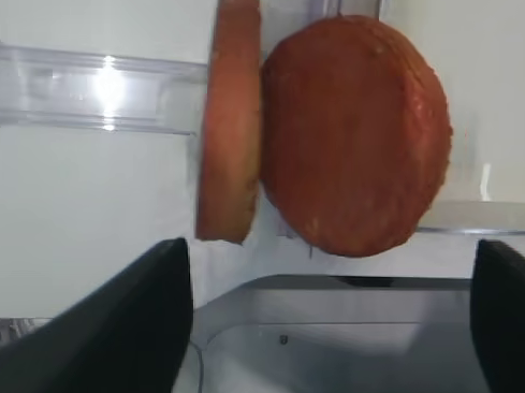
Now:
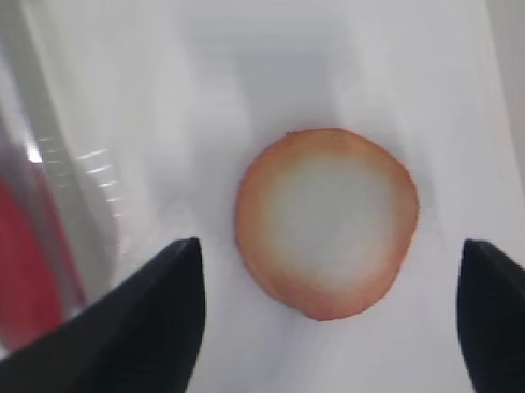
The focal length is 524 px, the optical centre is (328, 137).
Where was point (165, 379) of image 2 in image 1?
on the gripper
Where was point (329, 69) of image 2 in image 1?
out of view
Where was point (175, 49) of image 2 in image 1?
out of view
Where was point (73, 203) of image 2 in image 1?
out of view
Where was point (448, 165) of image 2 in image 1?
out of view
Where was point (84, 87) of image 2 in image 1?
out of view
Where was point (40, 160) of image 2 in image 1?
out of view
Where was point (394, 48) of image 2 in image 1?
out of view
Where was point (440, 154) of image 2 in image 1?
out of view
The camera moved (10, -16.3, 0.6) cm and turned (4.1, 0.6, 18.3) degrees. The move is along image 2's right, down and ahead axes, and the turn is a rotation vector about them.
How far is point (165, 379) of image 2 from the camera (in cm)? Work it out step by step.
In image 1: it moves with the camera, so can't triangulate
Estimated depth ≈ 9.5 cm
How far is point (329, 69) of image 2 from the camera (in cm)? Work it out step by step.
In image 1: out of view, so can't triangulate
Estimated depth ≈ 27.5 cm
